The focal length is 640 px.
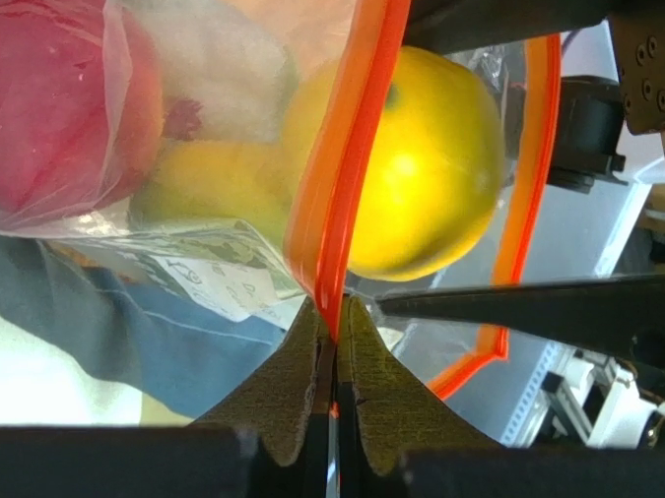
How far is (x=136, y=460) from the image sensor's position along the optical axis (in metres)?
0.03

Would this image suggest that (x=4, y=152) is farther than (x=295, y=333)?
Yes

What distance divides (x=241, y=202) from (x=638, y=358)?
106 mm

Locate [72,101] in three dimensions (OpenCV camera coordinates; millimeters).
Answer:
(-70, -40, 172)

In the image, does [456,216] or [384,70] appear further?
[456,216]

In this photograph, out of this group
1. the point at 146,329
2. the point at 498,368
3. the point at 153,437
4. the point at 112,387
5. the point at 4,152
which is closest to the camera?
the point at 153,437

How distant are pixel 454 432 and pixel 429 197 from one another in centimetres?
9.2

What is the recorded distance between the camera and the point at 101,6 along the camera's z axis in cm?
17.7

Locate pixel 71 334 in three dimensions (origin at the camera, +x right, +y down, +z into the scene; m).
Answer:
(-0.094, 0.030, 0.231)

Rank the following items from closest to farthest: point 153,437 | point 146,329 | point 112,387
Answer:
1. point 153,437
2. point 112,387
3. point 146,329

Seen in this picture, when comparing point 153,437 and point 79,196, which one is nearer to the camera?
point 153,437

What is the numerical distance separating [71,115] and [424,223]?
9.9cm

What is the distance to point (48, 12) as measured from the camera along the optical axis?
0.568ft

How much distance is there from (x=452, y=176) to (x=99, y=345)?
0.16 meters

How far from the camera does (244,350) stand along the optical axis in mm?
382

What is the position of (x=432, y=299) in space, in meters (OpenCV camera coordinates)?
(0.026, 0.013, 0.169)

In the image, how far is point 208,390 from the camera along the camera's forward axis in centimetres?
31.8

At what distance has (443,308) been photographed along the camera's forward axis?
0.547 feet

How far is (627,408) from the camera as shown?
107.2 centimetres

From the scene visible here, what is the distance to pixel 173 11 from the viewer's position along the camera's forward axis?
17.8 centimetres

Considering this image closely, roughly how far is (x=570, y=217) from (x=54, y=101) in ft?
2.48

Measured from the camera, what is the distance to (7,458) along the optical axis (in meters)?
0.03

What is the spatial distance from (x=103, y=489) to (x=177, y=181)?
0.532 feet
